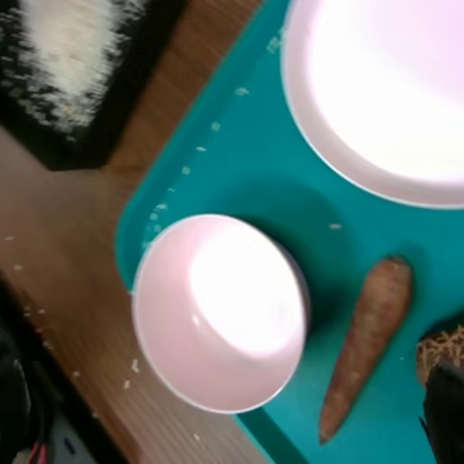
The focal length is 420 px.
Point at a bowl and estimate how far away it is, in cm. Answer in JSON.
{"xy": [221, 298], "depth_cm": 29.3}
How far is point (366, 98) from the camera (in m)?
0.252
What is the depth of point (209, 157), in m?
0.309
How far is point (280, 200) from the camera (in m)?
0.281
